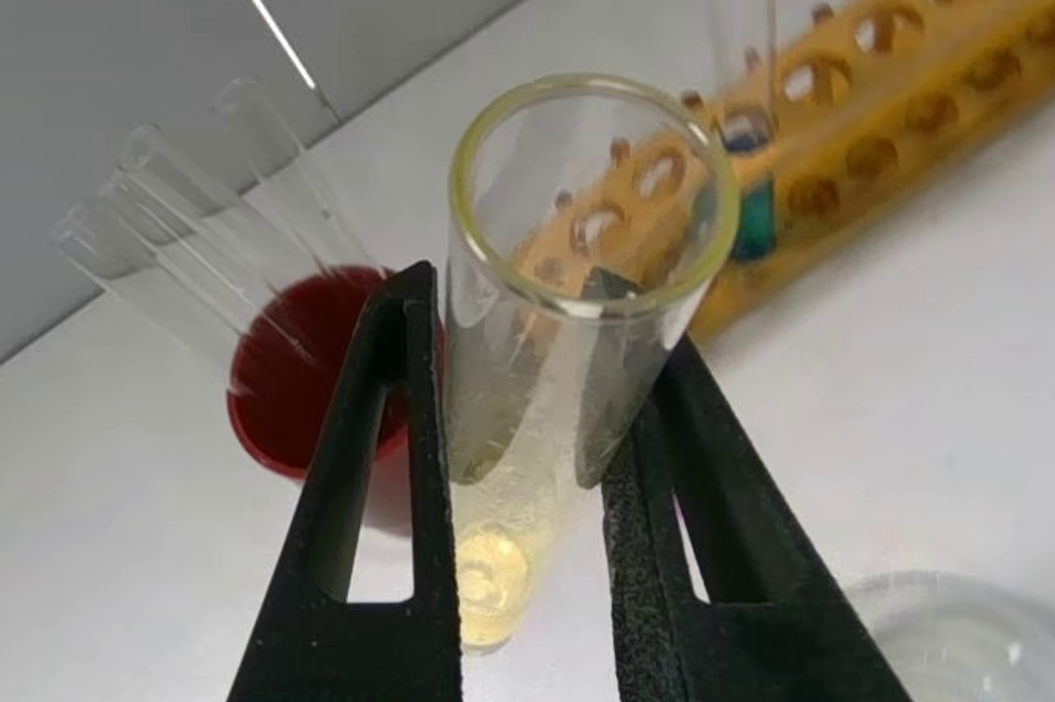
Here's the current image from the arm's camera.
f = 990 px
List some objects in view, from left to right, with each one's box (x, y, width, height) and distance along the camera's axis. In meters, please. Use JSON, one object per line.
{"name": "glass test tube", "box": [213, 78, 160, 193], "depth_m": 0.516}
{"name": "red cup", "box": [227, 267, 179, 213], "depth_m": 0.371}

